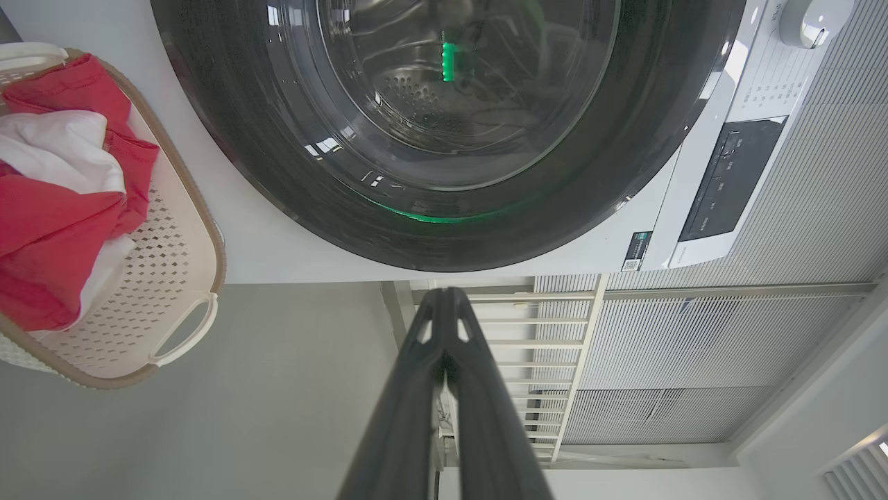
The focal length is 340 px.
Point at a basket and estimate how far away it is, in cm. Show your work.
Location: (103, 355)
Edges: (80, 383), (175, 150)
Apparent size = √((175 − 80)² + (383 − 150)²) = 252 px
True size ≈ 27.7 cm
Distance from the camera = focal length × true size / apparent size = 340 × 27.7 / 252 = 37.4 cm
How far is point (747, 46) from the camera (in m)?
0.310
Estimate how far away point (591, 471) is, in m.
2.199
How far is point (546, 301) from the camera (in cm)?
166.4
